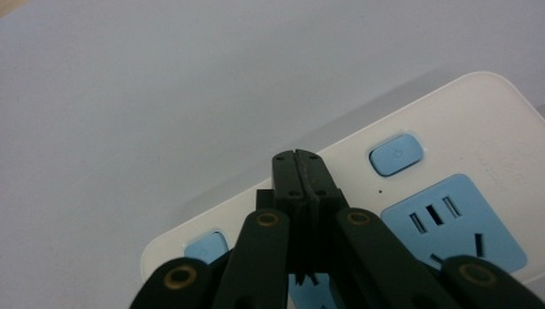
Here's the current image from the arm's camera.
Query: Does the blue button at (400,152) have to move left or right to be centred horizontally in the picture?
Result: Left.
Query: Based on the image, is the blue button more than 1 in across? (yes/no)
Result: No.
